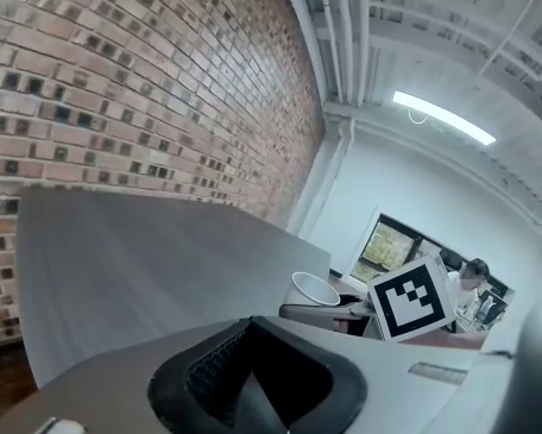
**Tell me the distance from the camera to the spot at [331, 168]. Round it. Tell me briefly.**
Around 277 cm.

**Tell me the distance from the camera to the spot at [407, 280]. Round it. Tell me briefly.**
Around 14 cm.

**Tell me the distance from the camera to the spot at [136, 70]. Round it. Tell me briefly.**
Around 41 cm.

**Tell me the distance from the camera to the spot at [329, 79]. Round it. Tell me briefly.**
Around 207 cm.

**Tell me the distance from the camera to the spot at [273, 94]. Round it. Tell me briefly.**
Around 120 cm.

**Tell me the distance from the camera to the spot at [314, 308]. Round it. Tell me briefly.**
Around 20 cm.

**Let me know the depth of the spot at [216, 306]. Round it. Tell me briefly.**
Roughly 27 cm.

